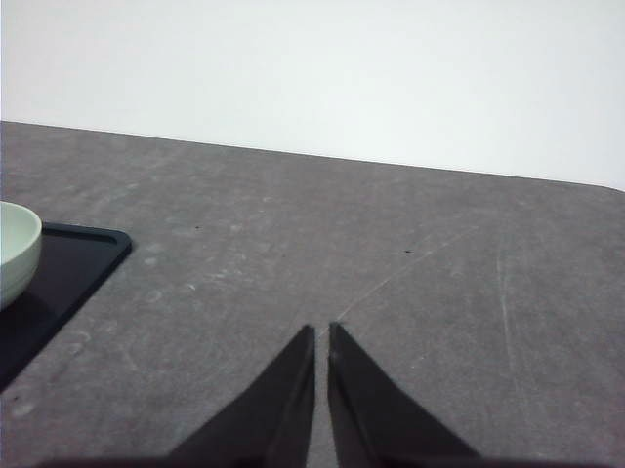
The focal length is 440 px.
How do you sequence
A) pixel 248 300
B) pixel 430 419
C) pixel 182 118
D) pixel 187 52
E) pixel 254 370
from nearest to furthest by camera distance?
pixel 430 419 → pixel 254 370 → pixel 248 300 → pixel 187 52 → pixel 182 118

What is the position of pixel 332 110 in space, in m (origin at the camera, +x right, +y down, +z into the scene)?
(0.018, -0.193, 0.696)

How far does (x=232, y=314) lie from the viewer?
0.353 meters

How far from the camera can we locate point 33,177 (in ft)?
1.811

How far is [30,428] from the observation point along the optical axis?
248mm

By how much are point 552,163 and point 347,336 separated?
0.710 m

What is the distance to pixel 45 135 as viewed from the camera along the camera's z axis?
2.297ft

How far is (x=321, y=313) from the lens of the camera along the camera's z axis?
364 mm

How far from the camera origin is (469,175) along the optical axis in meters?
0.716

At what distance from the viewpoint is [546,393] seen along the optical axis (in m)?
0.308

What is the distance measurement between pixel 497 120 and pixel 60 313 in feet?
2.073

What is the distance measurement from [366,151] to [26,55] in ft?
1.821

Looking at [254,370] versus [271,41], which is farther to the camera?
[271,41]

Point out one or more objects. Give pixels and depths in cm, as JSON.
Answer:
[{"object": "dark rectangular plastic tray", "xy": [69, 268], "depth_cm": 38.0}]

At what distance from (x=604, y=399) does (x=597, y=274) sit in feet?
0.635

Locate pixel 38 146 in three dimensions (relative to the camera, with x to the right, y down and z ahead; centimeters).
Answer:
(-41.4, -12.7, 65.1)

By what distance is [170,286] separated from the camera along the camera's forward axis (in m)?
0.379

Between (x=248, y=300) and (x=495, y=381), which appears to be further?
(x=248, y=300)
